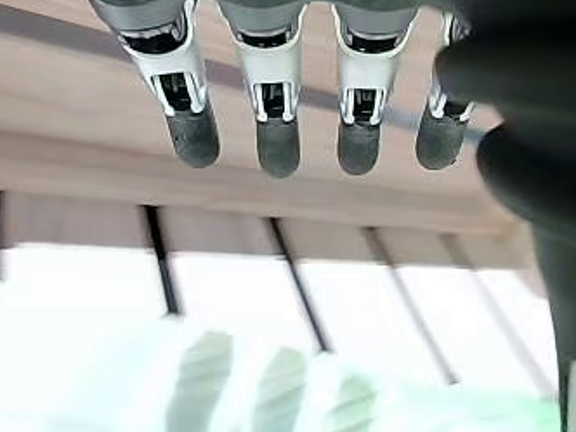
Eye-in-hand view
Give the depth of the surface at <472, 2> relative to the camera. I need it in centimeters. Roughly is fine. 6
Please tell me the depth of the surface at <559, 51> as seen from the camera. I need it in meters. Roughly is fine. 0.05
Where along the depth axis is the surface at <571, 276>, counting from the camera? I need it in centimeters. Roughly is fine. 6
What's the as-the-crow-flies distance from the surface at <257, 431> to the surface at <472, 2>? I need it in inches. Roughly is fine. 6
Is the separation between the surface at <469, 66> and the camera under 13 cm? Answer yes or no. Yes
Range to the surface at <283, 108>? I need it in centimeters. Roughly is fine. 16
